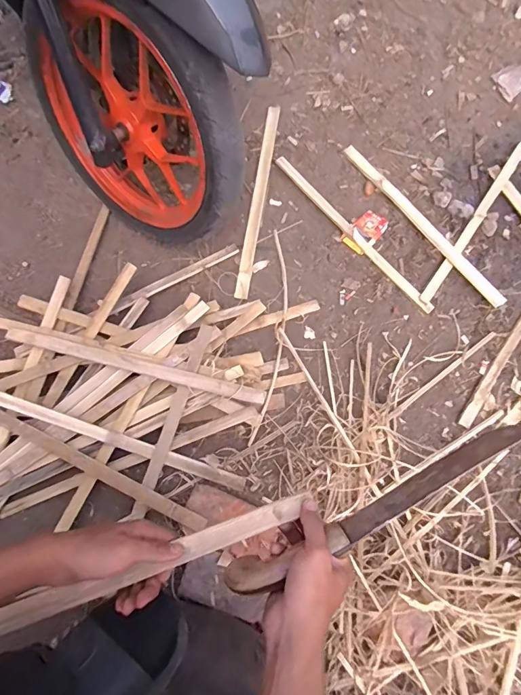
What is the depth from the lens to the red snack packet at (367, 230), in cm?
91.6
